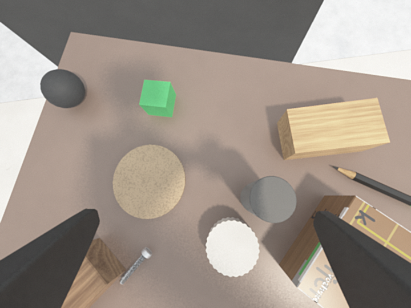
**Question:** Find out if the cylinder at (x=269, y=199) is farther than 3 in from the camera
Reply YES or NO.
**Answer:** YES

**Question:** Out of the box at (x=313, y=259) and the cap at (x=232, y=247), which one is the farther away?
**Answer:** the cap

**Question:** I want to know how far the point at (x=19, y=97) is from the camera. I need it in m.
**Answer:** around 1.131 m

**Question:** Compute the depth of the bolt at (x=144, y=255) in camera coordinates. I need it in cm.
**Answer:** around 23.0 cm

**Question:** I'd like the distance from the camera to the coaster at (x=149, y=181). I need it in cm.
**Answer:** around 25.3 cm

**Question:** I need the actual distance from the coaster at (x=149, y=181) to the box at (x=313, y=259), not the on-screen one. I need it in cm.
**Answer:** around 18.2 cm

